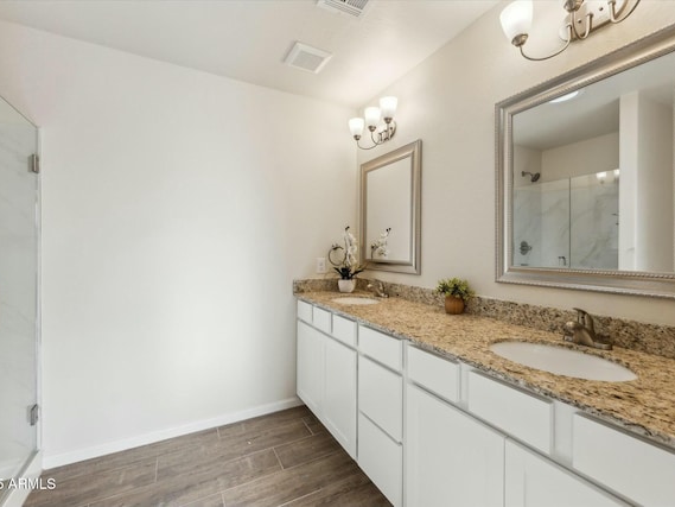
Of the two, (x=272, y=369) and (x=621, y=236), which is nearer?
(x=621, y=236)

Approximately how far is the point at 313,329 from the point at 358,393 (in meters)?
0.66

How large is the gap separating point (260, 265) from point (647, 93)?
2.26 metres

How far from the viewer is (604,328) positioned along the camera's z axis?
1.15 m

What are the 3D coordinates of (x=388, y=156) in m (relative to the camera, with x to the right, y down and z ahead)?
(0.39, -0.73, 2.37)

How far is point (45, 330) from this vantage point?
1.89 metres

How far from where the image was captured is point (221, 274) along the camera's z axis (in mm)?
2319

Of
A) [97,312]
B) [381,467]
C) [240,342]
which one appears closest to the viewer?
[381,467]

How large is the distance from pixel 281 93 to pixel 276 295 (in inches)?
62.7

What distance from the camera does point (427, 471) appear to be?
1218 millimetres

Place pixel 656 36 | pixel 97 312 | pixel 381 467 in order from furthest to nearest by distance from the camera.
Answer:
pixel 97 312, pixel 381 467, pixel 656 36

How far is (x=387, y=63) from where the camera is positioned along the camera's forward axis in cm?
211

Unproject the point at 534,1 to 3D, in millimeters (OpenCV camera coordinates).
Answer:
(896, -1143, 1401)

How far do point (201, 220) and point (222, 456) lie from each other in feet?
4.97

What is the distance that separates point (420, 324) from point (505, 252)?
55 cm

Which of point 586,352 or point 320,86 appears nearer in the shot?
point 586,352

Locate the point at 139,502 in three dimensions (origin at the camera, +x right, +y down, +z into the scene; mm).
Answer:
(-976, 1231, 1605)

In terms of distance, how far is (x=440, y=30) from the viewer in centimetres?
177

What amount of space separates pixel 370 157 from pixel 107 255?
198 centimetres

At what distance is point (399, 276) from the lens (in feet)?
7.56

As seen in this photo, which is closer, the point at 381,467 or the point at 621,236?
the point at 621,236

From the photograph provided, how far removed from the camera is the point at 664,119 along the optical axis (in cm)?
101

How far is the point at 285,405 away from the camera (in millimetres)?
2501
